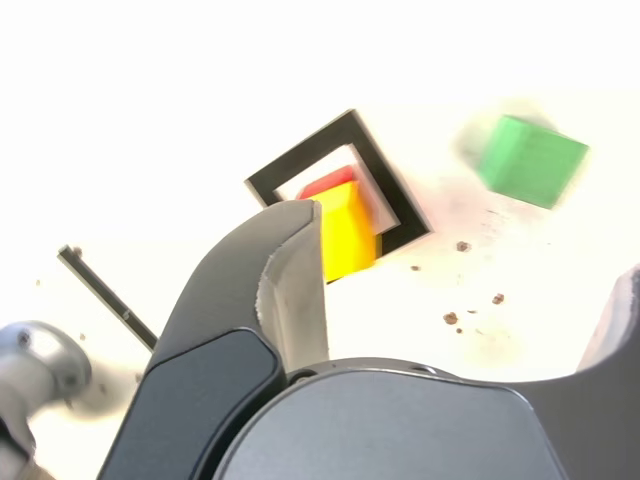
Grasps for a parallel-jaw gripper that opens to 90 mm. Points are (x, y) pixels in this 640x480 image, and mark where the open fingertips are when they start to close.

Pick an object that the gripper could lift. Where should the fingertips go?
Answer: [[452, 147], [579, 188]]

